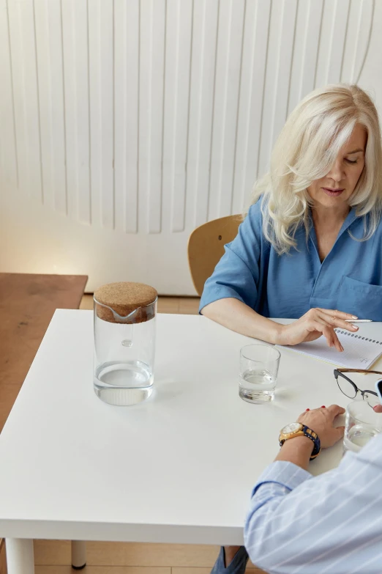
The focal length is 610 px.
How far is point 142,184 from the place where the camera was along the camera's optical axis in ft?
10.3

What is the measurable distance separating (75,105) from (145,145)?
0.40 meters

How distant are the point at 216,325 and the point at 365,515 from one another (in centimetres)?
78

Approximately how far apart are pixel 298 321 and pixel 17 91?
2.24 metres

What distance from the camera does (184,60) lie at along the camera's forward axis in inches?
116

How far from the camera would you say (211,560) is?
168 cm

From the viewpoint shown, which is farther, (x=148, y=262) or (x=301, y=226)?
(x=148, y=262)

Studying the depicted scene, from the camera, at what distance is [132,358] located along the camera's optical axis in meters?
1.22

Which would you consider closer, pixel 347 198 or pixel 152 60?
pixel 347 198

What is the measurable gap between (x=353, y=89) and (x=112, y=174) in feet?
5.64

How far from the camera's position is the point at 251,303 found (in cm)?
171

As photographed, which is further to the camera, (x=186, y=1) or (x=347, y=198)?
(x=186, y=1)

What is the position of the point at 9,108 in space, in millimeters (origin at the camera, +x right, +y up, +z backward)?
(-912, 899, -3047)

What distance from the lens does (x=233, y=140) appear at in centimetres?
308

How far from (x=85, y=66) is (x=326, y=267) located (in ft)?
6.02

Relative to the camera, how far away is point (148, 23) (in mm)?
2873

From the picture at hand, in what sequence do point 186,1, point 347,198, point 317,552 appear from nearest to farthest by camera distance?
1. point 317,552
2. point 347,198
3. point 186,1

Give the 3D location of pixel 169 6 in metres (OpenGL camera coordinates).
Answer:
(-0.10, 1.31, -2.85)

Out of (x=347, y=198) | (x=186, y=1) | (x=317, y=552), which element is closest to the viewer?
(x=317, y=552)

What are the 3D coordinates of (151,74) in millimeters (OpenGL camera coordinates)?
(-195, 1037, -2957)

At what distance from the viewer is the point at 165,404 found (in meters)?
1.11

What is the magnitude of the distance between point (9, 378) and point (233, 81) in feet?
6.40

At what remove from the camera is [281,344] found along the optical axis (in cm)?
138
